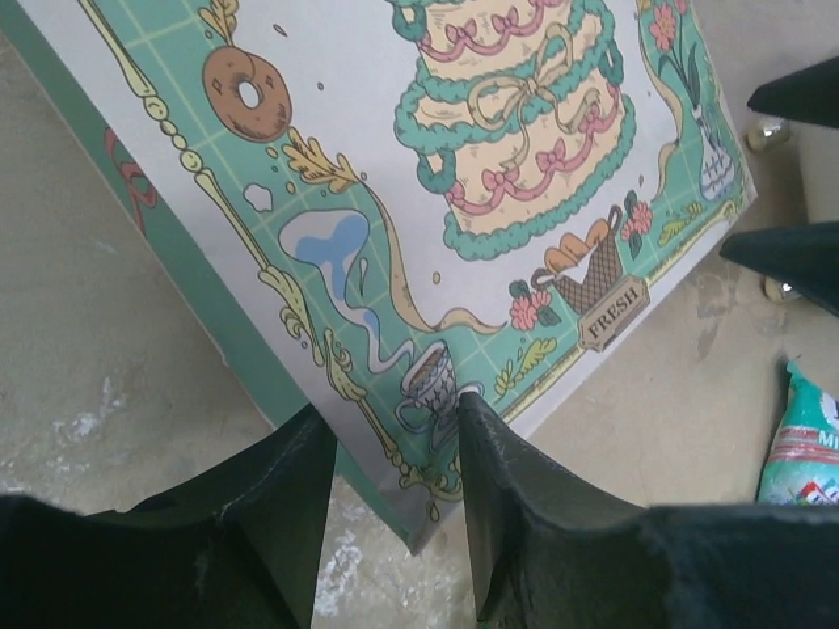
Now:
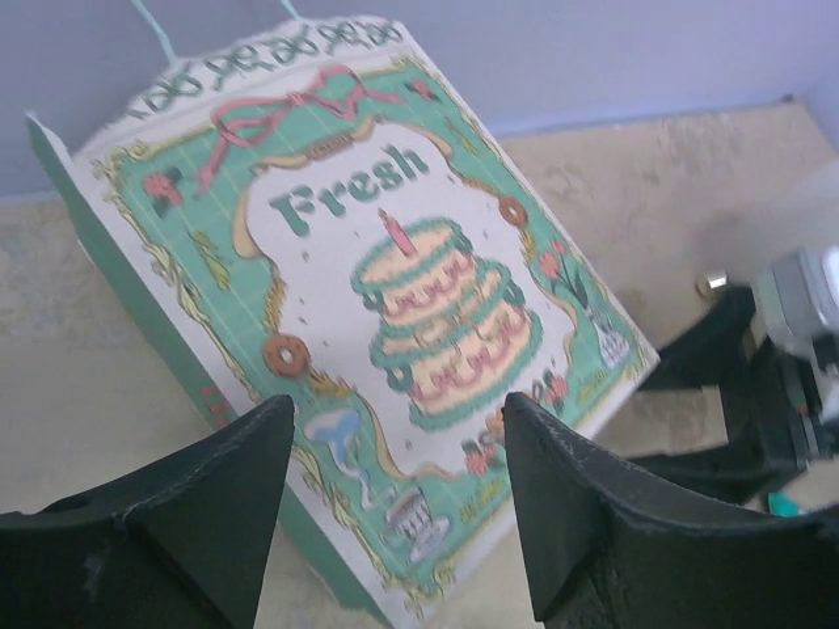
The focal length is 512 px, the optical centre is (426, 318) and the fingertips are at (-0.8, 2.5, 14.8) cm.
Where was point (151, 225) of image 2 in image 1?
out of view
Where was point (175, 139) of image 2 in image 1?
out of view
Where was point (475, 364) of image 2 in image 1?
[545, 166]
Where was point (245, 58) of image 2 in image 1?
out of view
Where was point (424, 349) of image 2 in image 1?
[478, 126]
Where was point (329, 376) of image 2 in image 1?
[323, 149]
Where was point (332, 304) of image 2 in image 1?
[336, 10]
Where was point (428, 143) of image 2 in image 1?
out of view
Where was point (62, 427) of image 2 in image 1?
out of view
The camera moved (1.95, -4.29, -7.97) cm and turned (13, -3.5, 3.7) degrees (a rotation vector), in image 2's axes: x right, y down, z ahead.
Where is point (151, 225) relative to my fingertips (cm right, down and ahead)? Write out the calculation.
Same point in image 1: out of view, so can't triangulate
Depth by eye ≈ 21.0 cm
Right of the camera = (x − centre x) × depth ÷ focal length = (151 − 426) × 21.0 ÷ 512 = -11.3 cm
Down from the camera = (y − centre y) × depth ÷ focal length = (225 − 318) × 21.0 ÷ 512 = -3.8 cm
From the fingertips = (right, down, depth) − fingertips = (-11.3, -3.8, 21.0) − (-0.8, 2.5, 14.8) = (-10.5, -6.3, 6.2) cm
Would closing now pinch that exact spot? no
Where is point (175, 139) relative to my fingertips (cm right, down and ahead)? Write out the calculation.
Same point in image 1: out of view, so can't triangulate
Depth by eye ≈ 22.3 cm
Right of the camera ≈ -11.1 cm
Down from the camera ≈ -7.9 cm
From the fingertips = (right, down, depth) − fingertips = (-11.1, -7.9, 22.3) − (-0.8, 2.5, 14.8) = (-10.3, -10.4, 7.5) cm
Would closing now pinch that exact spot? no
